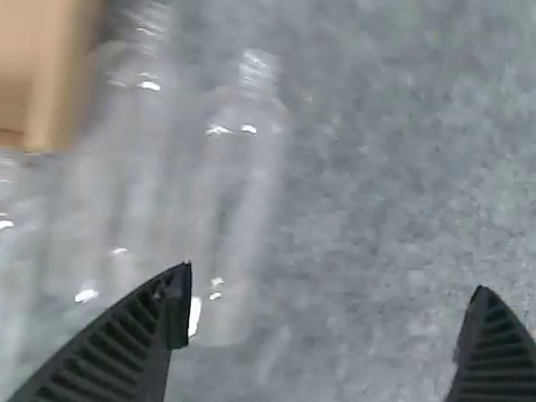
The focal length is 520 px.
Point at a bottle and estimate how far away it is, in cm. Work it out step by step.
Position in the image: (235, 183)
Opposite edges: (204, 344), (261, 51)
Size in pixels = sqrt((261 - 204)^2 + (344 - 51)^2) = 298 px
Actual size ≈ 13.9 cm
Distance from the camera = focal length * actual size / size in pixels = 520 * 13.9 / 298 = 24.3 cm
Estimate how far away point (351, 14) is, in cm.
23.8
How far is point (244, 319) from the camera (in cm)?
25.0
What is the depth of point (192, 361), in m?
0.251
